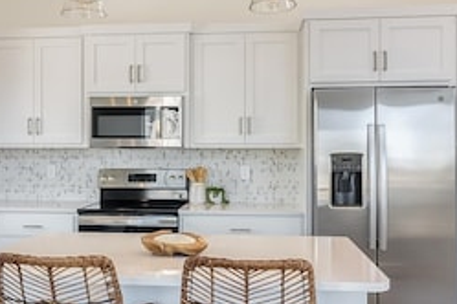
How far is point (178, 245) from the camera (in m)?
2.291
